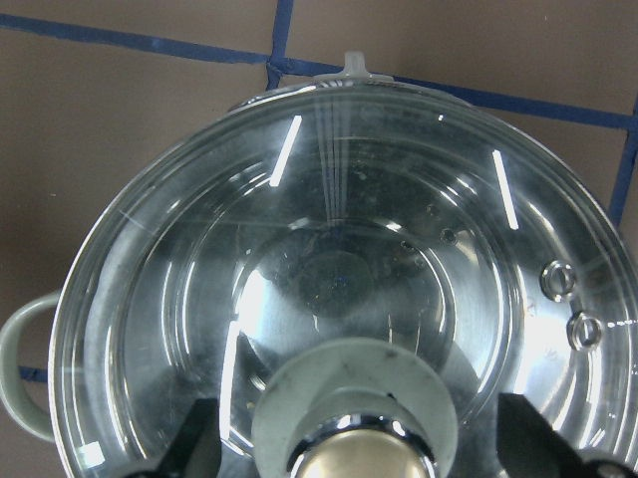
[request] I want to know how far the point at 480,122 is from the camera.
(A) 17 cm
(B) 8 cm
[reply] (A)
[request] Say the depth of the point at 361,71.
(A) 45 cm
(B) 30 cm
(C) 67 cm
(D) 20 cm
[reply] (D)
[request] What's the length of the vector from the point at 397,363 to the point at 361,71?
(A) 27 cm
(B) 12 cm
(C) 59 cm
[reply] (B)
[request] Can you tell if the point at 397,363 is more than 9 cm away from the camera?
(A) Yes
(B) No
[reply] (A)
[request] camera to the point at 124,214 distance pls
(A) 18 cm
(B) 13 cm
(C) 35 cm
(D) 25 cm
[reply] (A)
[request] Is the distance from the camera to the point at 588,343 greater than the distance to the point at 84,174?
(A) No
(B) Yes
[reply] (A)
[request] is the camera less than 20 cm away from the point at 44,117
(A) Yes
(B) No
[reply] (B)
[request] How far would I have to move to get from the point at 588,343 to the point at 44,117 in a straight line?
(A) 21 cm
(B) 34 cm
(C) 8 cm
(D) 13 cm
[reply] (B)
